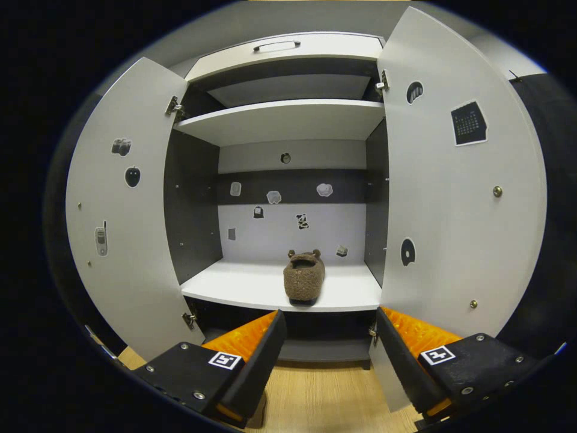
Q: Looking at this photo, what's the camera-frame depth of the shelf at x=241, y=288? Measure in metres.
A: Looks like 0.448 metres.
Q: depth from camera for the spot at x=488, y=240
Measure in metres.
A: The depth is 0.084 metres.
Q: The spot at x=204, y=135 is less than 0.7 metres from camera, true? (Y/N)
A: Y.
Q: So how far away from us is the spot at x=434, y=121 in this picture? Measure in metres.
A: That's 0.142 metres.
